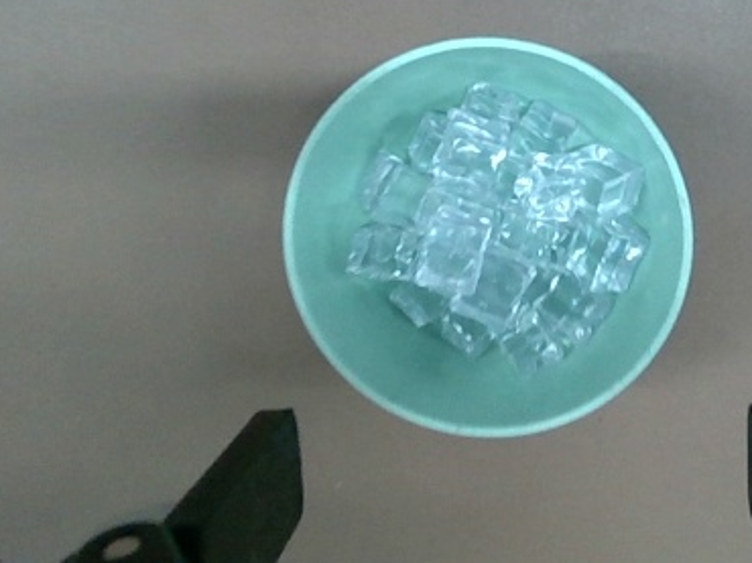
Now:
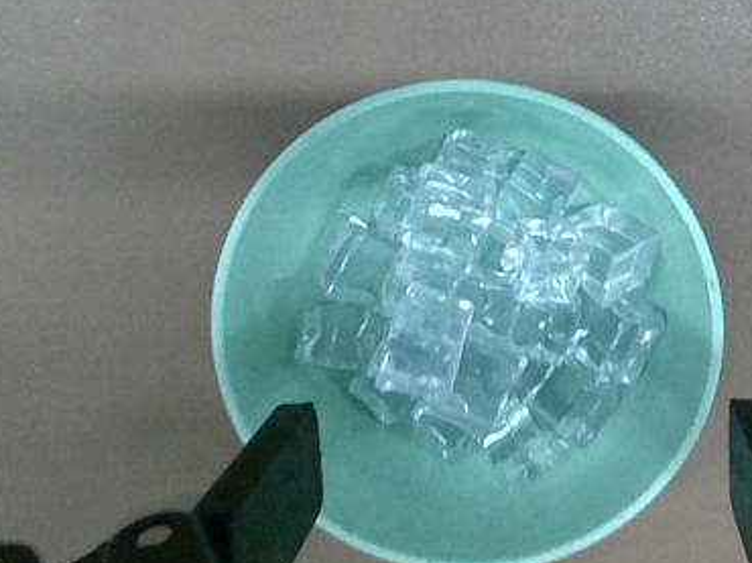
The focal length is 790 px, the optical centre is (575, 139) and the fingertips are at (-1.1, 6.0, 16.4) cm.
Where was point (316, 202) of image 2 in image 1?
[362, 142]
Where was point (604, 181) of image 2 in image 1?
[599, 126]
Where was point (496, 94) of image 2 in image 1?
[509, 49]
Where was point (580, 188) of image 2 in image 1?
[579, 131]
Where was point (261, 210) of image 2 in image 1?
[319, 148]
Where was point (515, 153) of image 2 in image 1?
[525, 102]
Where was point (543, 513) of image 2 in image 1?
[550, 391]
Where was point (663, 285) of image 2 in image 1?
[647, 211]
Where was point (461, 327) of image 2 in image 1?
[482, 238]
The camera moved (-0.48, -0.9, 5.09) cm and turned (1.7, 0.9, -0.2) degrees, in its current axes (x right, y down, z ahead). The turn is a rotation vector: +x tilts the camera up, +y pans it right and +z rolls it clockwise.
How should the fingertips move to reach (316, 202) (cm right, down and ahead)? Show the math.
Same point in image 1: (362, 142)
Lens distortion: small
Corrected for the turn = (362, 142) rotated by (-1.7, -0.9, 0.2) degrees = (348, 165)
Shift in y = 165 − 202 = -37 px
Pixels from centre = 165 − 139 = 26 px
Depth = (focal length × move down − pixels from centre × move ahead) ÷ shift = (790 × (-0.9) − 26 × 5.09) ÷ (-37) = (-711 − 132.34) ÷ (-37) = -843.34 ÷ (-37) = 22.8 cm
Right of the camera = (x − centre x) × depth ÷ focal length = (316 − 575) × 22.8 ÷ 790 = -7.5 cm
Down from the camera = (y − centre y) × depth ÷ focal length = (202 − 139) × 22.8 ÷ 790 = 1.8 cm
From the fingertips = (right, down, depth) − fingertips = (-7.5, 1.8, 22.8) − (-1.1, 6.0, 16.4) = (-6.4, -4.2, 6.4) cm
If I closed now, would that point be between the fingertips? no
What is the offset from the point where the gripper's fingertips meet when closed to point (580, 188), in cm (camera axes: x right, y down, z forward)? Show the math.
Same point in image 1: (579, 131)
Lens distortion: small
Corrected for the turn = (579, 131) rotated by (-1.7, -0.9, 0.2) degrees = (567, 154)
Shift in y = 154 − 188 = -34 px
Pixels from centre = 154 − 139 = 15 px
Depth = (focal length × move down − pixels from centre × move ahead) ÷ shift = (790 × (-0.9) − 15 × 5.09) ÷ (-34) = (-711 − 76.35) ÷ (-34) = -787.35 ÷ (-34) = 23.2 cm
Right of the camera = (x − centre x) × depth ÷ focal length = (580 − 575) × 23.2 ÷ 790 = 0.1 cm
Down from the camera = (y − centre y) × depth ÷ focal length = (188 − 139) × 23.2 ÷ 790 = 1.4 cm
From the fingertips = (right, down, depth) − fingertips = (0.1, 1.4, 23.2) − (-1.1, 6.0, 16.4) = (1.2, -4.6, 6.8) cm
If I closed now, would that point be between the fingertips? no
